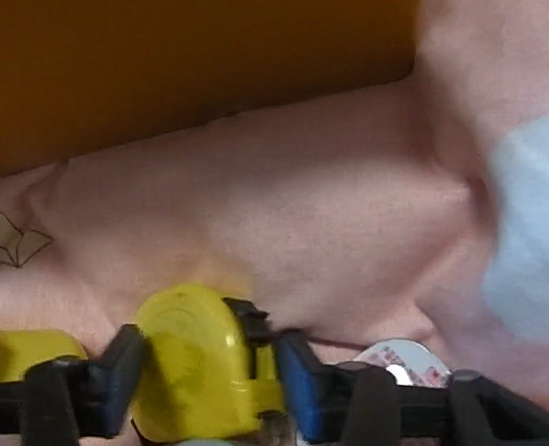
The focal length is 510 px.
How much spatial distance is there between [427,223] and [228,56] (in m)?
0.076

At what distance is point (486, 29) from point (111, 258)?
141 millimetres

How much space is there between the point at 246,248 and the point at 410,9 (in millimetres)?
88

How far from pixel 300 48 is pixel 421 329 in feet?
0.292

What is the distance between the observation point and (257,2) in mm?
128

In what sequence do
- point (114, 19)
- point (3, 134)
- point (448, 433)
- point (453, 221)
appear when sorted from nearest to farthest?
point (448, 433), point (114, 19), point (453, 221), point (3, 134)

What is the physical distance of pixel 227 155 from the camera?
17.7cm

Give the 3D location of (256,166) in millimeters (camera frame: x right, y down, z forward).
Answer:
(-6, -18, 172)

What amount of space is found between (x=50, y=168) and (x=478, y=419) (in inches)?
7.22

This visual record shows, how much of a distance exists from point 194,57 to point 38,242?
101 millimetres

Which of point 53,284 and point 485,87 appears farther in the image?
point 53,284

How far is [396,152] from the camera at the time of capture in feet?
0.518

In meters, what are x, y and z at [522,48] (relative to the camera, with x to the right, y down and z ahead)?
(0.061, -0.041, 0.112)

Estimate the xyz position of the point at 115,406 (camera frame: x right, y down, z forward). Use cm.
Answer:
(-3.1, 3.7, 9.7)

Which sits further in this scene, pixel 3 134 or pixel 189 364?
pixel 3 134

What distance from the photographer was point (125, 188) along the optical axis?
0.185 metres

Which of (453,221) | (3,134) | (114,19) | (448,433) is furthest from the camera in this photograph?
(3,134)

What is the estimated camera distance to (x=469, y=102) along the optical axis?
131 millimetres

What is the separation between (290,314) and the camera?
15.8cm

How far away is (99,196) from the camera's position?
0.614ft

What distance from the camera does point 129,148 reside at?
0.190m

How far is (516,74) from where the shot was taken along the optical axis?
0.372 ft
